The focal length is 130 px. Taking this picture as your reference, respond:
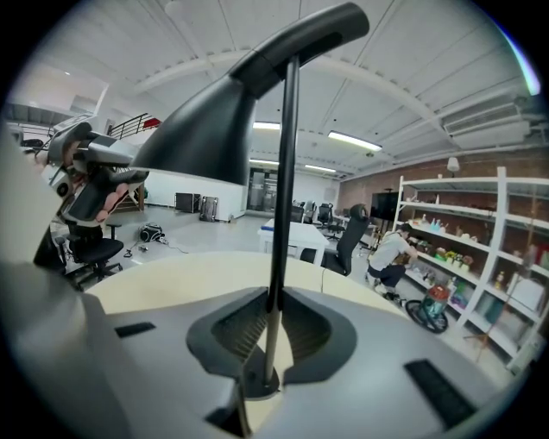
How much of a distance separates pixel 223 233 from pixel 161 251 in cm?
166.8

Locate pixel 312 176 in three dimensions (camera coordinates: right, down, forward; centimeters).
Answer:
(143.3, -162.3, 464.1)

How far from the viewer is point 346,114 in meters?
1.89

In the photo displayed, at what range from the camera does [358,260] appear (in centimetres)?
256.7

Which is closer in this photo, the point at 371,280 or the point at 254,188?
the point at 371,280

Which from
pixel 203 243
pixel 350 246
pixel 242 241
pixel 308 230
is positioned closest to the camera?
pixel 350 246

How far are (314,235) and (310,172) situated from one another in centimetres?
400.2

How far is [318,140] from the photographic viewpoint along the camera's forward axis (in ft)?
9.76

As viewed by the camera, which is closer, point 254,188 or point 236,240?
point 236,240

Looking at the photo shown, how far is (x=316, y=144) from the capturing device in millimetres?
3383

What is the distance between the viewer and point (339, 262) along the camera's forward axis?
4.149 feet

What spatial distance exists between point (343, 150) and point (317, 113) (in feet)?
5.68

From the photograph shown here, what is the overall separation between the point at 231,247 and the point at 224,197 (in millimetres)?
2415

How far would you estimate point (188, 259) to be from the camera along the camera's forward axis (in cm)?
49.6

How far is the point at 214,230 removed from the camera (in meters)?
3.47

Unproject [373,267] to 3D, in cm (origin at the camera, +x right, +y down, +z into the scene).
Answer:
(133.5, 64.6, 143.7)

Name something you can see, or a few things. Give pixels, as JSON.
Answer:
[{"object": "stem", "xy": [284, 188]}]

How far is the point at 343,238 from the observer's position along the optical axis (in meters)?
1.39
